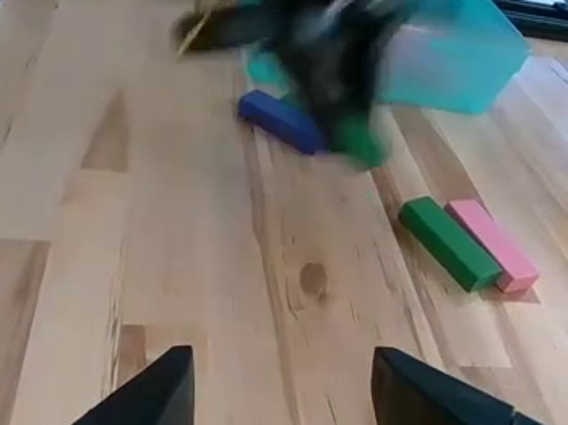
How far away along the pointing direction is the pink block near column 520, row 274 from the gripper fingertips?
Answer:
Still 21.9 centimeters.
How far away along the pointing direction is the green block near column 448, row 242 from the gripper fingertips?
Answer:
Still 23.5 centimeters.
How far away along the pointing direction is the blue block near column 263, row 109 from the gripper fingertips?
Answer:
Still 33.5 centimeters.
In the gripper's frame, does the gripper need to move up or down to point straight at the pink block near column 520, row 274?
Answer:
You'd move down.
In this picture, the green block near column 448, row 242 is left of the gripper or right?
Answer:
Easy: right.
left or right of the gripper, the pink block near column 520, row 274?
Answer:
For the pink block near column 520, row 274, it's right.
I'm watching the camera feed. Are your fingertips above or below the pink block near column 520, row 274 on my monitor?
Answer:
In the photo, the fingertips are below the pink block near column 520, row 274.
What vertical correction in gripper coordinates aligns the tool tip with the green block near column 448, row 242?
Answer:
You'd move 4.4 centimeters down.
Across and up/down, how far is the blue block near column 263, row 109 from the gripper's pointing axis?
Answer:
It's 0.2 centimeters right and 3.4 centimeters up in the gripper's frame.
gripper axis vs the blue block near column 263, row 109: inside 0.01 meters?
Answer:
no
